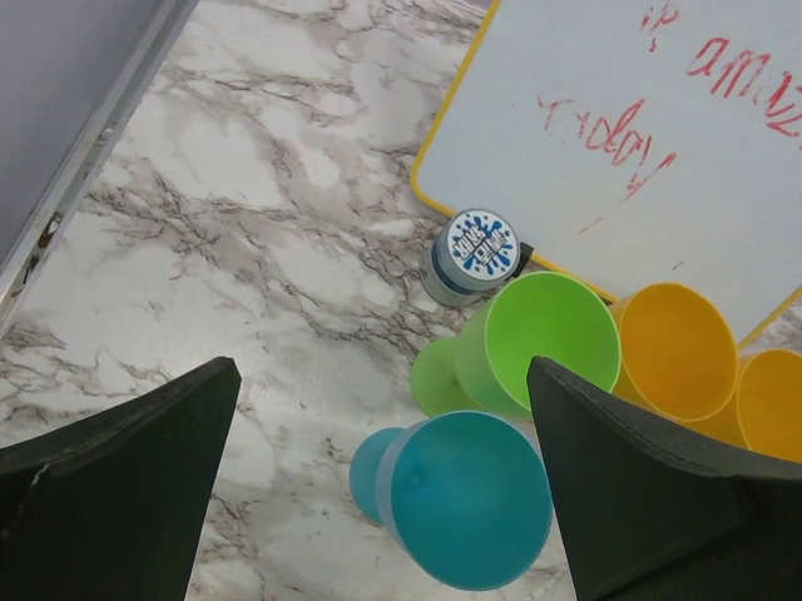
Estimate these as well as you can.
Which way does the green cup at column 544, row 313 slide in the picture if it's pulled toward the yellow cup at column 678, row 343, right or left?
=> right
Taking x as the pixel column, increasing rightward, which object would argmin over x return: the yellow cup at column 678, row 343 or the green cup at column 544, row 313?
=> the green cup
